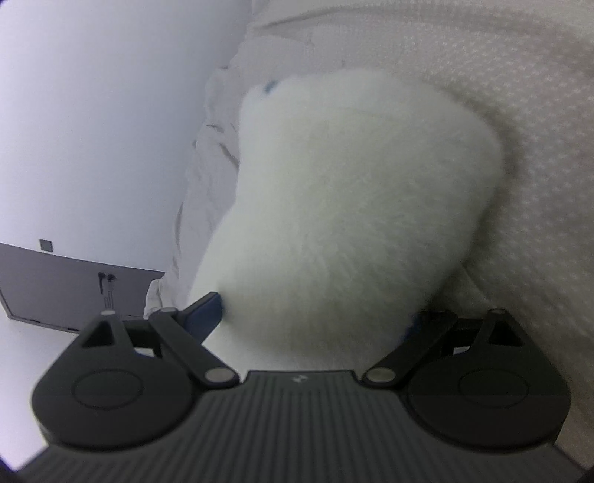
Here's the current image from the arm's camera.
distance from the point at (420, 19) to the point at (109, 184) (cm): 135.6
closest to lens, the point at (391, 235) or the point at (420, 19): point at (391, 235)
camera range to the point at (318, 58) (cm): 23.8
